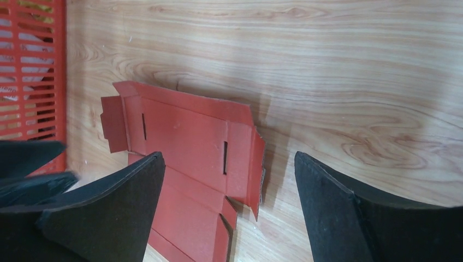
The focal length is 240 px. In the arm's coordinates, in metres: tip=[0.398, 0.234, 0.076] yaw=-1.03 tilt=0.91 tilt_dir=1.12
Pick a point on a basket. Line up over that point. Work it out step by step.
Basket: pixel (33, 18)
Spot straight below the gripper: (256, 144)
Error right in the picture ≈ -0.338 m
Error up in the picture ≈ 0.150 m
Picture right, in the arm's axes = (cos(yaw), sin(yaw)) = (cos(-1.03), sin(-1.03)) = (0.515, -0.857)
Picture up, in the arm's axes = (-sin(yaw), cos(yaw)) = (0.857, 0.515)
Move = error right · picture right + error up · picture up = -0.338 · (0.515, -0.857) + 0.150 · (0.857, 0.515) = (-0.046, 0.367) m
New position = tip + move = (0.398, 0.234) + (-0.046, 0.367) = (0.352, 0.601) m
Distance to move = √((-0.046)² + 0.367²) = 0.370 m
Lined up before moving (within 0.02 m)? 0.370 ≥ 0.02, so no
